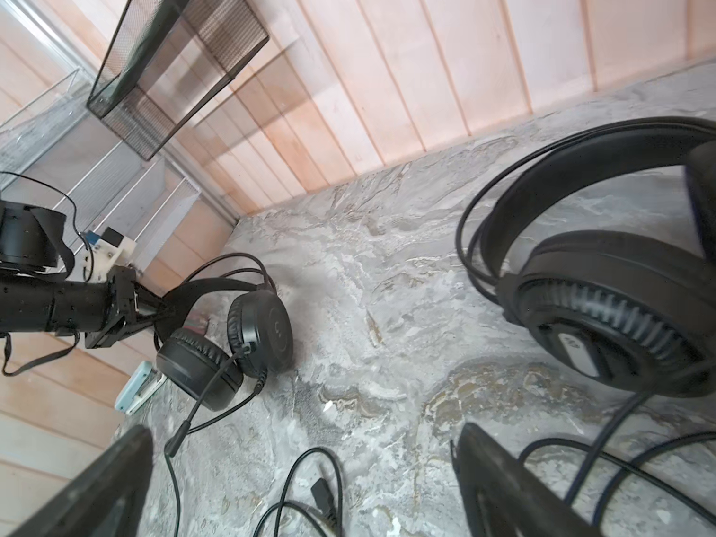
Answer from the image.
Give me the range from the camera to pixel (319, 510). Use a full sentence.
The camera sees pixel (319, 510) at a depth of 0.29 metres.
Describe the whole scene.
Two black headsets with cables sit on a grey marbled surface, seen at a tilt. A black robot arm with a gripper reaches in from the left, close to the farther headset. Behind them are pale pinkish wood-panelled walls, with a dark wire mesh basket and white wire racks at the upper left.
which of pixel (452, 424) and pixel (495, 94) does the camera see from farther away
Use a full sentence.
Of pixel (452, 424) and pixel (495, 94), the camera is farther from pixel (495, 94).
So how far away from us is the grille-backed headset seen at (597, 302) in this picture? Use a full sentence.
The grille-backed headset seen at (597, 302) sits 0.19 metres from the camera.
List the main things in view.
Two black headsets, black cables, a black robot arm, a mesh basket, white wire racks, gripper fingers
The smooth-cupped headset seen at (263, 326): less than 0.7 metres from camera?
yes
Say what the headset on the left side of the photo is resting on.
It is resting on a grey, marble-patterned surface.
